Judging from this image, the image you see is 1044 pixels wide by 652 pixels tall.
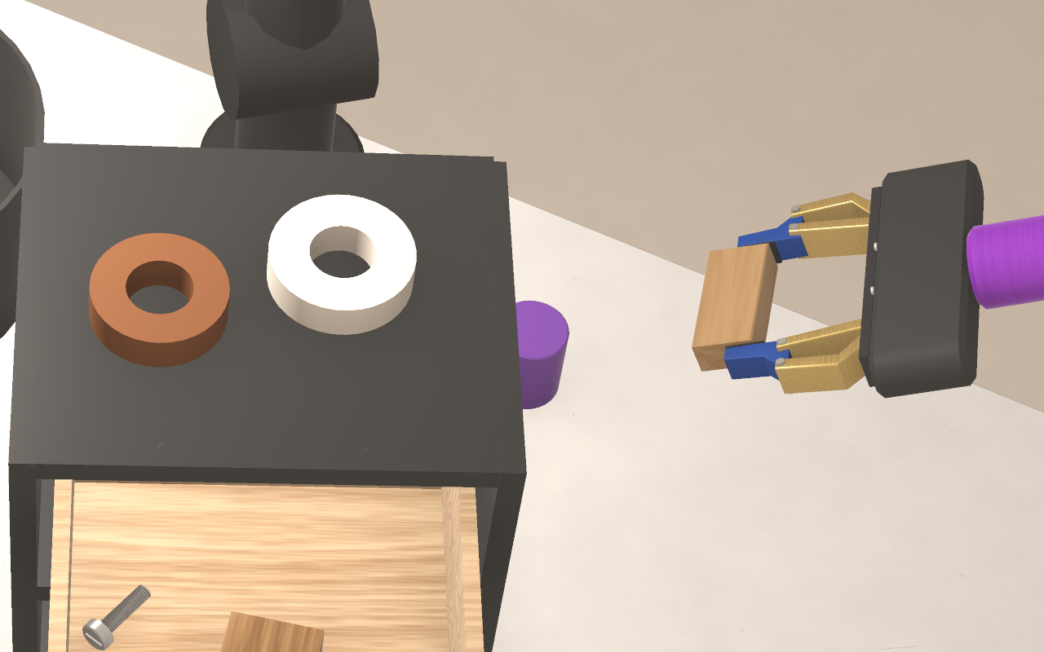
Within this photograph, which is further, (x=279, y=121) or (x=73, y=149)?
(x=279, y=121)

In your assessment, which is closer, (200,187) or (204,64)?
(200,187)

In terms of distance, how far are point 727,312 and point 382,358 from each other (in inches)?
10.23

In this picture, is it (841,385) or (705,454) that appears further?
(705,454)

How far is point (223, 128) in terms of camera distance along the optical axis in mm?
1879

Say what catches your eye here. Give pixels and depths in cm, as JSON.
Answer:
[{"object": "block", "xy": [734, 301], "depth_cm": 175.5}]

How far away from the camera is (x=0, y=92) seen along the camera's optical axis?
72.12 inches

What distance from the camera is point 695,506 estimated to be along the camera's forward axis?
179.8 centimetres

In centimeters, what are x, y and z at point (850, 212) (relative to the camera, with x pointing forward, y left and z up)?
(178.8, -17.9, 6.2)

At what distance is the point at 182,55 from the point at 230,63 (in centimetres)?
111.8

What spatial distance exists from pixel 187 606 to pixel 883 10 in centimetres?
156.3

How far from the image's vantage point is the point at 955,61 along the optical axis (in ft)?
9.76

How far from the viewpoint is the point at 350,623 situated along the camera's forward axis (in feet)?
5.21

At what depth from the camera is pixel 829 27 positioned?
9.791ft

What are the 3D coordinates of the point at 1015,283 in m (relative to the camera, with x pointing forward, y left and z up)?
(1.701, -0.255, 0.022)

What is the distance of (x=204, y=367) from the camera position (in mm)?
1546

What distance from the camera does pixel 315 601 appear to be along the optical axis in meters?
1.59

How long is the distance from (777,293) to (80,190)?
126.2cm
